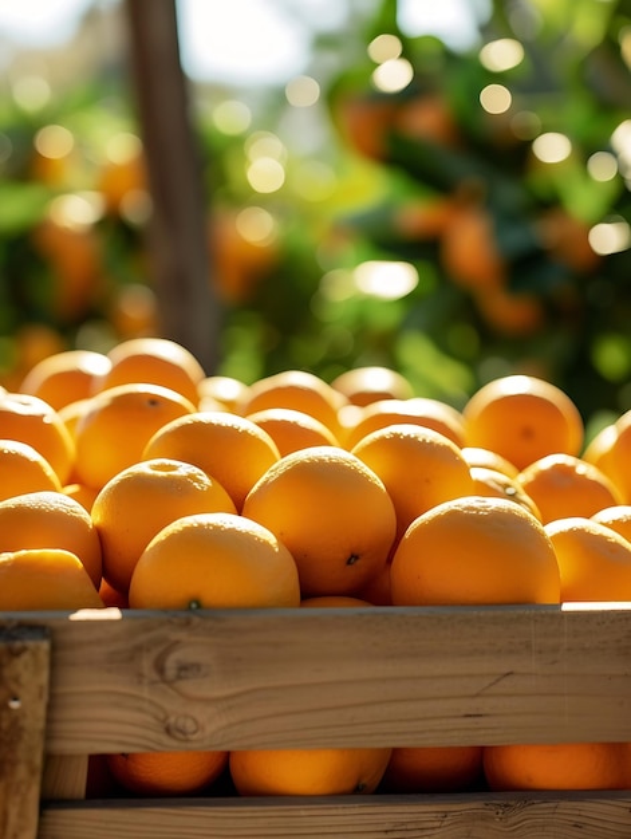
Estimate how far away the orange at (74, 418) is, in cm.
150.7
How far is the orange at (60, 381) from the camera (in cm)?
159.6
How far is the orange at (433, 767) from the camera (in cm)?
126.4
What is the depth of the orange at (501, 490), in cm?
136.7
